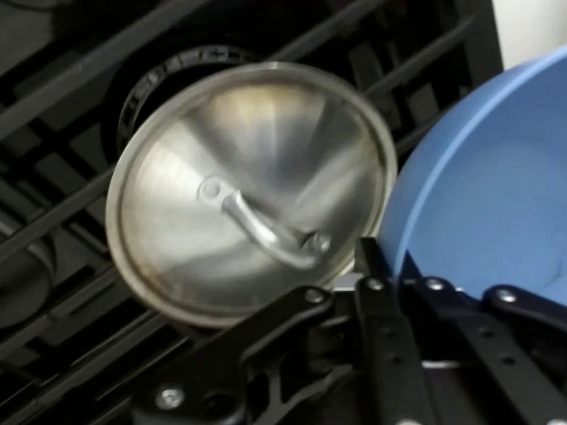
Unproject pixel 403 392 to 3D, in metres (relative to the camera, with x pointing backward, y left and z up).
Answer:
(-0.076, -0.021, -0.032)

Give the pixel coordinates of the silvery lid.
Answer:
(253, 135)

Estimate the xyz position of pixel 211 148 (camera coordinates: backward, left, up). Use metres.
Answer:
(-0.253, 0.042, 0.037)

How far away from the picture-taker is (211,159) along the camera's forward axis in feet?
0.840

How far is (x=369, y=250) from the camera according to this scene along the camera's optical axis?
0.154 m

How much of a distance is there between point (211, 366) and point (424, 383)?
4.4 centimetres

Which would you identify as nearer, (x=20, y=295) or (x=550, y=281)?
(x=550, y=281)

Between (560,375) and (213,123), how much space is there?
0.201 metres

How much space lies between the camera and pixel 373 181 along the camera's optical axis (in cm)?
28.7

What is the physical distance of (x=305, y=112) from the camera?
256mm

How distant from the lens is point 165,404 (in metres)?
0.084

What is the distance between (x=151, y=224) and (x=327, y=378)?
0.173m

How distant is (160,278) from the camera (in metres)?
0.279

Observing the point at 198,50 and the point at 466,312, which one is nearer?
the point at 466,312

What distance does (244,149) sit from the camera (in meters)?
0.258

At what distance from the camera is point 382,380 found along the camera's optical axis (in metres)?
0.080

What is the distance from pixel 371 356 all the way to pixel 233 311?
22.2 cm
